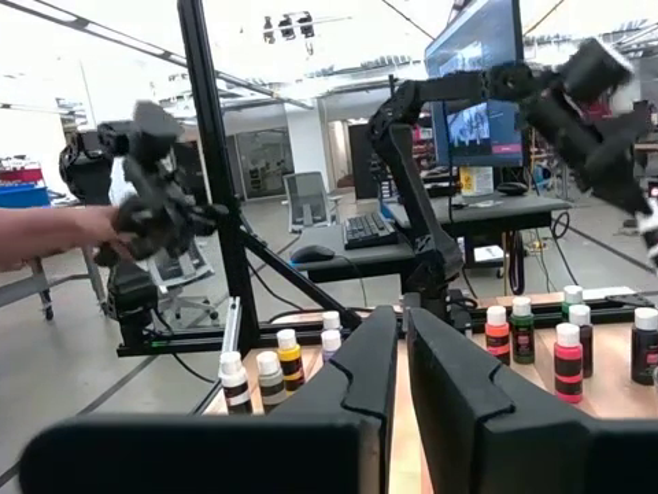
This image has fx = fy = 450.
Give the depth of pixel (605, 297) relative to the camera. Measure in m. 0.829 metres
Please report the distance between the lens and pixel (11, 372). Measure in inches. 124.7 inches
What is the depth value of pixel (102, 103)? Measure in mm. 4272 millimetres
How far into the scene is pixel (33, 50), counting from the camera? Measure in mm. 4178 millimetres
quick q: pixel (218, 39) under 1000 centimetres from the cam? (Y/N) Y
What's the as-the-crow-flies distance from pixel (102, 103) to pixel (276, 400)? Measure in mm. 4448 millimetres
